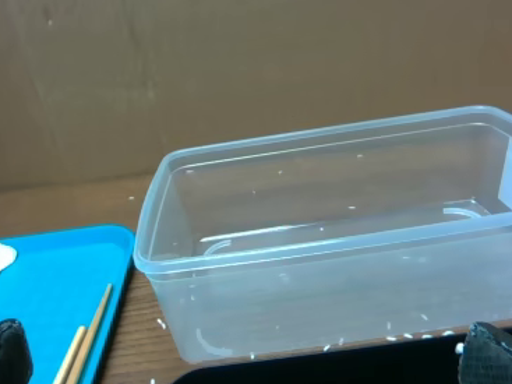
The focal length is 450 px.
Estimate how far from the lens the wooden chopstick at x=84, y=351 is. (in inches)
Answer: 13.5 inches
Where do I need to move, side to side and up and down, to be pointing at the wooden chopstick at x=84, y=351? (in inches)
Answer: 4.8 inches left, 7.5 inches down
